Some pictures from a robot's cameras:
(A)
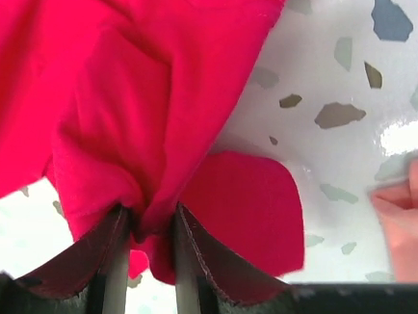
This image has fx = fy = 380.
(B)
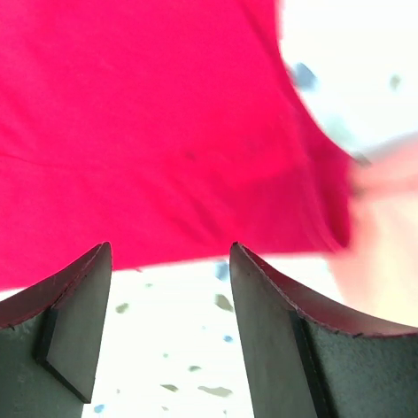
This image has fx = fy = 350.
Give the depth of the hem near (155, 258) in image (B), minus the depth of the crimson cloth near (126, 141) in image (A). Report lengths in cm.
9.5
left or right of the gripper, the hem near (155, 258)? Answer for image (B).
left
